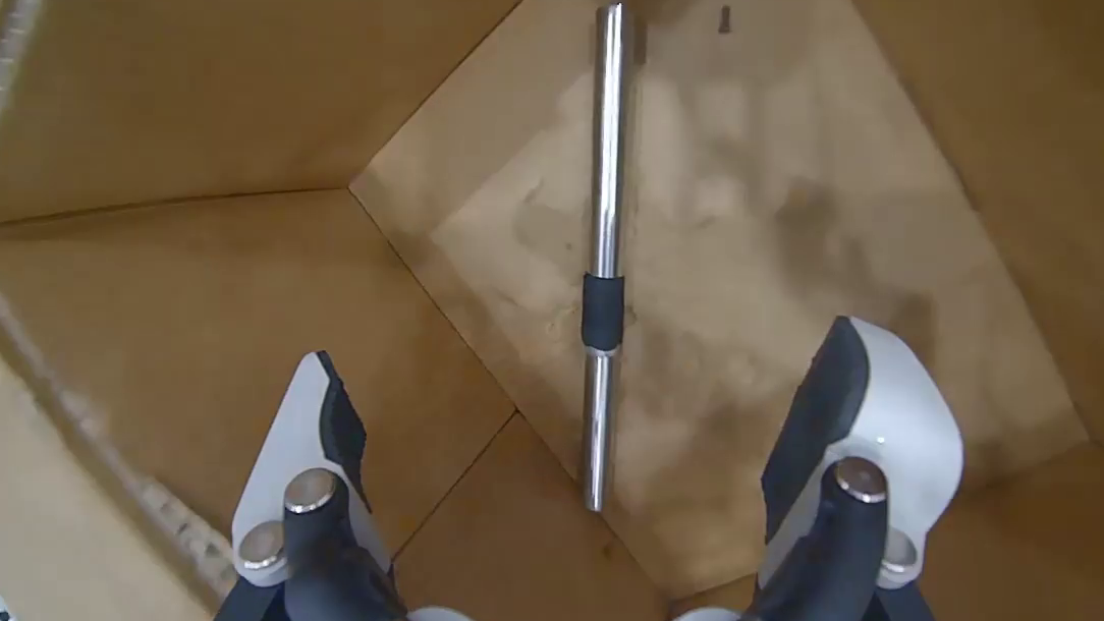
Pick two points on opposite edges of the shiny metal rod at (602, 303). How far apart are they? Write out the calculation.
True size ~ 22.5 cm
Edge pixels: (594, 510), (616, 3)
Size in the image = sqrt((616 - 594)**2 + (510 - 3)**2) = 507 px
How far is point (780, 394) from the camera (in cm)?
22.3
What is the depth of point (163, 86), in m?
0.125
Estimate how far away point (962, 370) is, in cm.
20.0
